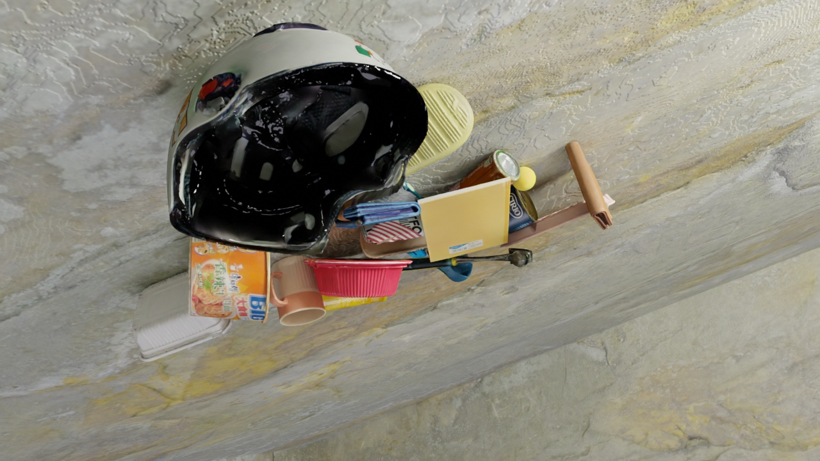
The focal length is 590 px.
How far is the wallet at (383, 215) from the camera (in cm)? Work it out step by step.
Endpoints: (335, 222), (420, 208)
True span ~ 13.3 cm
Apparent span = sqrt((420 - 335)**2 + (222 - 208)**2) = 86 px
Depth = focal length * true span / apparent span = 590 * 13.3 / 86 = 91.2 cm
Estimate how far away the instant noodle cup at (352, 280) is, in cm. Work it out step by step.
Endpoints: (305, 260), (411, 262)
True span ~ 18.7 cm
Apparent span = sqrt((411 - 305)**2 + (262 - 260)**2) = 106 px
Depth = focal length * true span / apparent span = 590 * 18.7 / 106 = 104.1 cm
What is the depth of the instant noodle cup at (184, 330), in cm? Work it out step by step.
Endpoints: (140, 353), (231, 321)
True span ~ 16.1 cm
Apparent span = sqrt((231 - 140)**2 + (353 - 321)**2) = 96 px
Depth = focal length * true span / apparent span = 590 * 16.1 / 96 = 98.9 cm
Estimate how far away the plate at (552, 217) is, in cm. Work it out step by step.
Endpoints: (503, 245), (614, 199)
True span ~ 22.9 cm
Apparent span = sqrt((614 - 503)**2 + (245 - 199)**2) = 120 px
Depth = focal length * true span / apparent span = 590 * 22.9 / 120 = 112.6 cm
